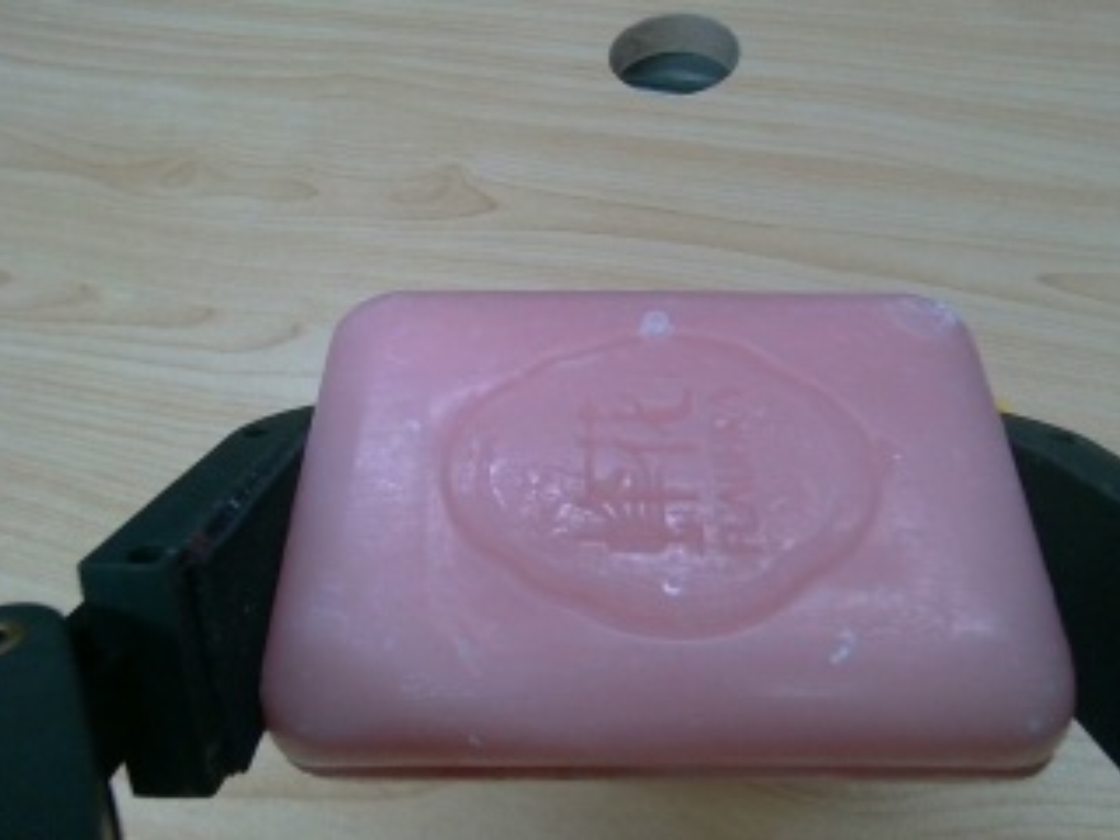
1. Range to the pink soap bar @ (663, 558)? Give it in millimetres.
71 millimetres.
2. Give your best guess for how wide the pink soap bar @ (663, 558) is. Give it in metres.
0.048 metres.
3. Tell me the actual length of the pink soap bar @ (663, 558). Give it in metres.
0.072 metres.
